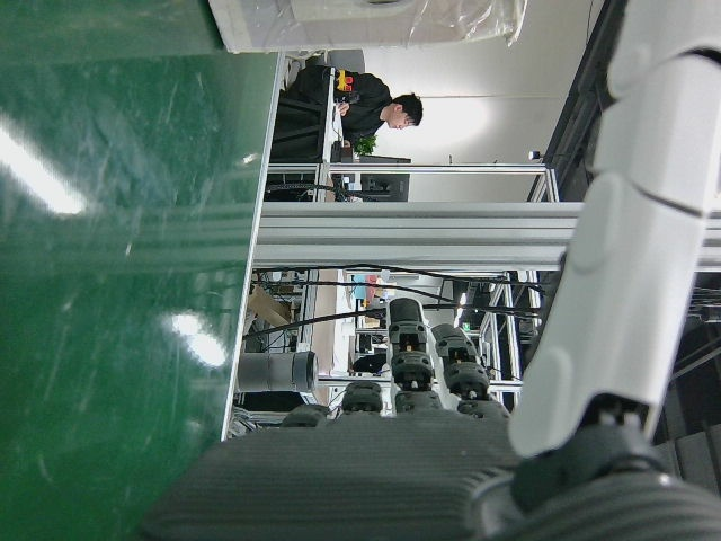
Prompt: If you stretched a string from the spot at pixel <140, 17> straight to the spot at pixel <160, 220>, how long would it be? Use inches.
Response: 2.9 inches

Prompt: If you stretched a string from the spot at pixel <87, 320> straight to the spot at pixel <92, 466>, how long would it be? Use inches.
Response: 1.7 inches

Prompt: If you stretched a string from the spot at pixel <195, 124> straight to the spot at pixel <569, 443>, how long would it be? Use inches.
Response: 8.7 inches

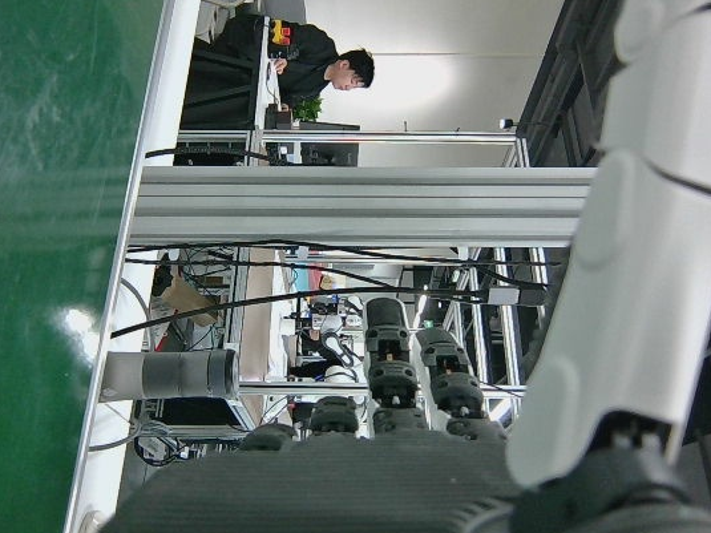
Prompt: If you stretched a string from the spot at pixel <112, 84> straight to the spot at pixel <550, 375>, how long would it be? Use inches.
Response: 11.4 inches

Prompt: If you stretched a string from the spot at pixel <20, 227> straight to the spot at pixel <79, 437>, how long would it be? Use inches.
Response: 4.1 inches

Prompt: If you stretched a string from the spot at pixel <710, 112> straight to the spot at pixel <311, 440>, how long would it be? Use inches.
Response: 2.7 inches

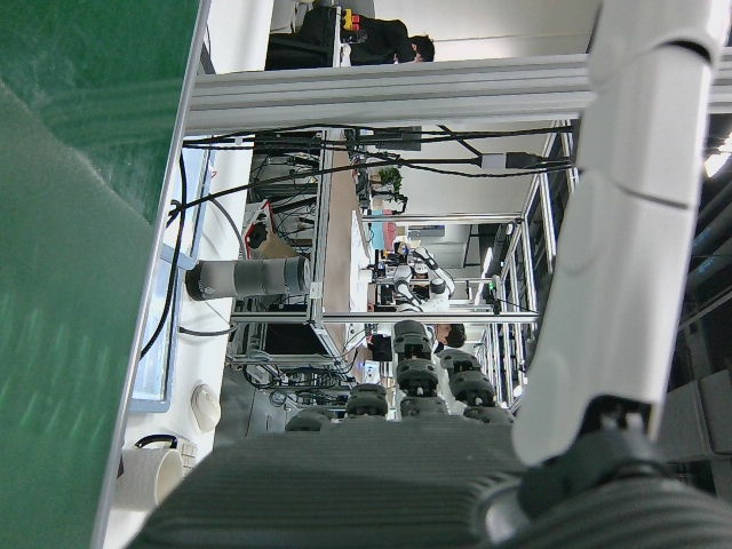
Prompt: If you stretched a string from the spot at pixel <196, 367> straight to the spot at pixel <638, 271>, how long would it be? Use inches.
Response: 41.3 inches

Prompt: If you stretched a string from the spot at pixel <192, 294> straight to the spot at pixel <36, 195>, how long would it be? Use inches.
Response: 31.7 inches

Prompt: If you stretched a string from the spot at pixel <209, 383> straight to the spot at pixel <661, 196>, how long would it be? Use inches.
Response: 44.4 inches

